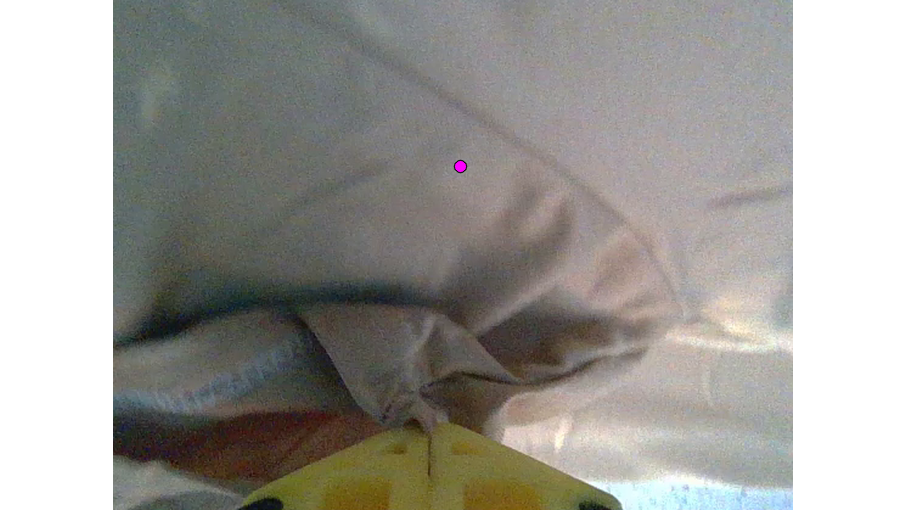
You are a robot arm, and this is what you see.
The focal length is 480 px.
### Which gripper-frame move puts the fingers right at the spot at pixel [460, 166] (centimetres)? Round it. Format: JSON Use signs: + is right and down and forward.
{"right_cm": 1, "down_cm": -5, "forward_cm": 3}

